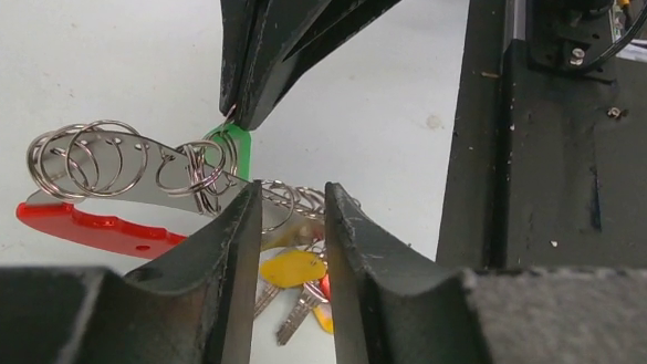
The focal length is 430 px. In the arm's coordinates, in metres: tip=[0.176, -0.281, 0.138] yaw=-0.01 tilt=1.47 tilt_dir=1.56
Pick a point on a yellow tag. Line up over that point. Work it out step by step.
Yellow tag: at (291, 269)
Where the gripper would land: (287, 292)
Error right in the picture ≈ 0.002 m
Error up in the picture ≈ 0.009 m
Picture right, in the arm's axes = (cos(yaw), sin(yaw)) = (cos(-0.01), sin(-0.01)) = (1.000, -0.010)
Picture up, in the arm's axes = (-sin(yaw), cos(yaw)) = (0.010, 1.000)
Move = error right × picture right + error up × picture up = 0.002 × (1.000, -0.010) + 0.009 × (0.010, 1.000) = (0.002, 0.009) m
New position = tip + move = (0.176, -0.281) + (0.002, 0.009) = (0.178, -0.272) m
Distance to move = √(0.002² + 0.009²) = 0.009 m
Lined up before the move (within 0.02 m)? 0.009 < 0.02, so yes
